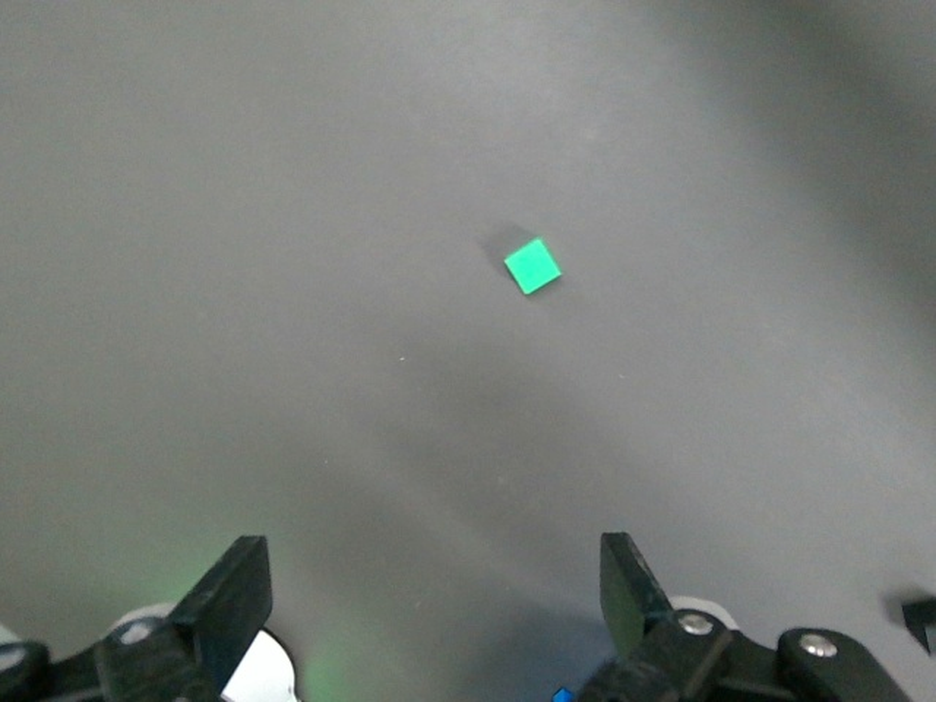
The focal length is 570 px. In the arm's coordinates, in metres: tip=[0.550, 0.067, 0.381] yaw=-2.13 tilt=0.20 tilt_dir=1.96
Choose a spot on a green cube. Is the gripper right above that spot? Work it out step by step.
Green cube: at (533, 265)
Going straight down, the gripper lands at: (508, 322)
Offset right in the image: about 0.023 m
Offset up in the image: about 0.055 m
Image right, in the arm's axes = (cos(yaw), sin(yaw)) = (cos(-2.13), sin(-2.13)) = (-0.531, -0.848)
Image up, in the arm's axes = (-sin(yaw), cos(yaw)) = (0.848, -0.531)
Move = offset right * image right + offset up * image up = 0.023 * (-0.531, -0.848) + 0.055 * (0.848, -0.531) = (0.034, -0.049) m
New position = tip + move = (0.550, 0.067) + (0.034, -0.049) = (0.584, 0.018) m
Distance to move = sqrt(0.034^2 + (-0.049)^2) = 0.060 m
Lined up (within 0.02 m)? 0.060 >= 0.02, so no
